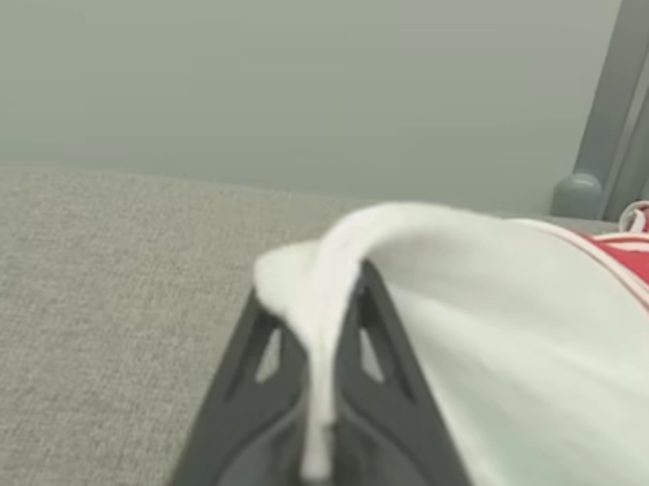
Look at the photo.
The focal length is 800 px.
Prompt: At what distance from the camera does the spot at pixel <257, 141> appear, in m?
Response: 0.689 m

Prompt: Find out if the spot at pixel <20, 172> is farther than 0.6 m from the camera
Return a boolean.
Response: false

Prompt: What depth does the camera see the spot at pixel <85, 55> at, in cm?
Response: 65.6 cm

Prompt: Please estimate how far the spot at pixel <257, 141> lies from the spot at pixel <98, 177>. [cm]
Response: 32.6 cm

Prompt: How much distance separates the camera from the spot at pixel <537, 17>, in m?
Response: 0.613 m

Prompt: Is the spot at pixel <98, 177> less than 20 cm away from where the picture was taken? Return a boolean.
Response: false

